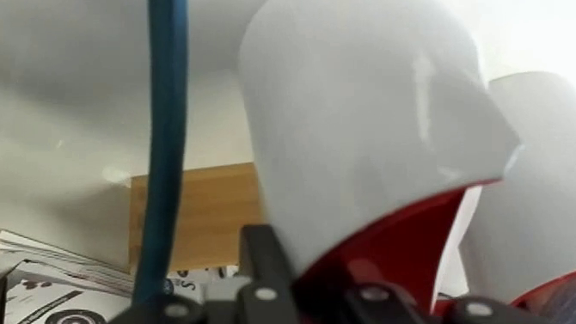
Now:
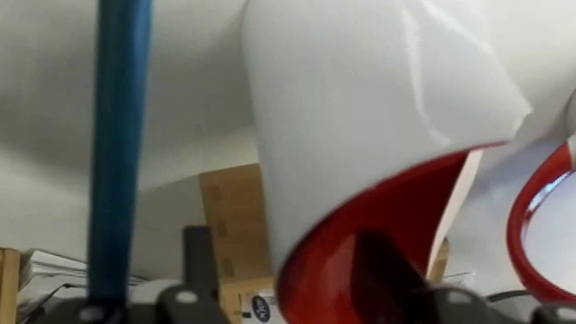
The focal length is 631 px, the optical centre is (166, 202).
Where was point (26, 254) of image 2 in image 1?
out of view
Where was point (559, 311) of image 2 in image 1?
on the gripper
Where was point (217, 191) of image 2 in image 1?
[146, 193]
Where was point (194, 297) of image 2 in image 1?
on the gripper
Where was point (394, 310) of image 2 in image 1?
on the gripper
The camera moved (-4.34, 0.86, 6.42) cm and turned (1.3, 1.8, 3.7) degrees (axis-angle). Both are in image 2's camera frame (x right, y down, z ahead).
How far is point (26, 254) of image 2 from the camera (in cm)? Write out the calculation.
In image 1: out of view, so can't triangulate
Depth ~ 31.0 cm
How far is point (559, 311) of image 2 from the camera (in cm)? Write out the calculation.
In image 1: it moves with the camera, so can't triangulate
Depth ~ 12.0 cm
